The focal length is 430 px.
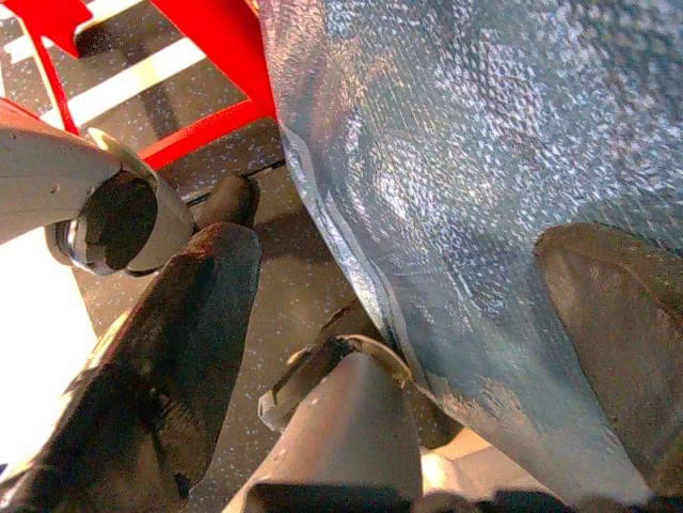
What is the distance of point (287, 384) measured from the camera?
0.311 m

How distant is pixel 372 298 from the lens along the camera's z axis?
0.983ft

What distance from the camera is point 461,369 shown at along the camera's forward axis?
0.736 ft

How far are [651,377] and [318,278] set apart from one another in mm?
640

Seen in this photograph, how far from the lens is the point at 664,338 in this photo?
66mm

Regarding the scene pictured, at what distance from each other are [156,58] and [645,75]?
2.871 feet

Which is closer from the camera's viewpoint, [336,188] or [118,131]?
[336,188]

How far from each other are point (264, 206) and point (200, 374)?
2.224 feet

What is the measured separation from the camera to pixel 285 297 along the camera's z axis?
2.348 feet

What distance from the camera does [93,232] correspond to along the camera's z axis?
320 mm

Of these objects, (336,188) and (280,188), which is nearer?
(336,188)

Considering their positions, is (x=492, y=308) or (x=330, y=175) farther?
(x=330, y=175)

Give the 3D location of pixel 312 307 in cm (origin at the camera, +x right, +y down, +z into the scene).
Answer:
(-4.6, 9.2, 70.6)

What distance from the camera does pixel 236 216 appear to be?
0.703 m

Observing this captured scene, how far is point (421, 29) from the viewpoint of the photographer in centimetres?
12.6

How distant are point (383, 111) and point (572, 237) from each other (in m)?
0.096

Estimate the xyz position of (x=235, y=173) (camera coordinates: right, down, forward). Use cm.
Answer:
(-18.1, -13.3, 74.2)
